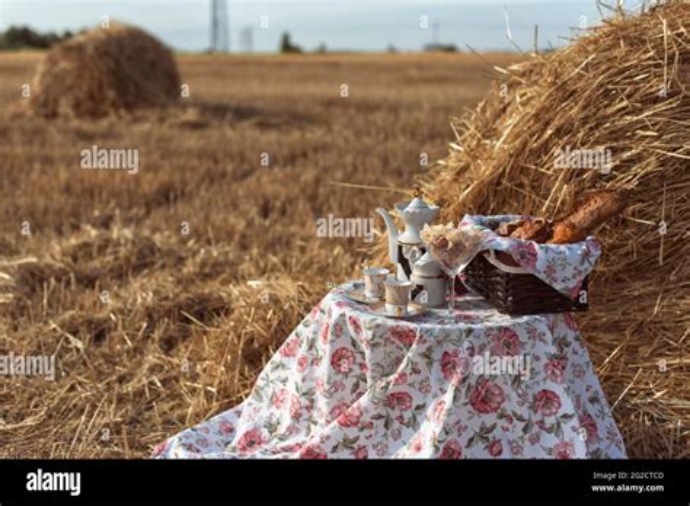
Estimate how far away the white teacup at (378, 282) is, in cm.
399.8
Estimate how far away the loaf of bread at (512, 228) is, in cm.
418.6
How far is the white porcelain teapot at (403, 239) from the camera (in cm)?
405.5
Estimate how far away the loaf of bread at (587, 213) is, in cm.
403.9
